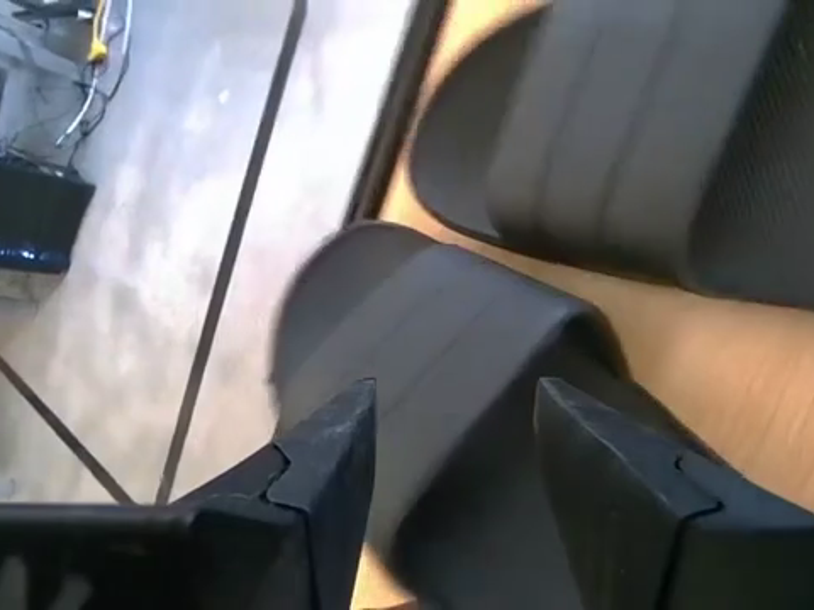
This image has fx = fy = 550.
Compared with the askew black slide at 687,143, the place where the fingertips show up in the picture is lower.
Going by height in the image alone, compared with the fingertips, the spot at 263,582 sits lower.
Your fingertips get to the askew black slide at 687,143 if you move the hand 2 inches to the right, 2 inches up and 2 inches forward.
